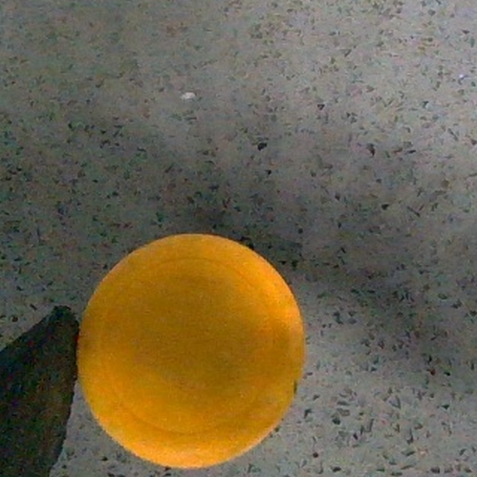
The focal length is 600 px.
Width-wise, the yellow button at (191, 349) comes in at 3.7 cm.
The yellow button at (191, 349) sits 9.6 cm from the camera.
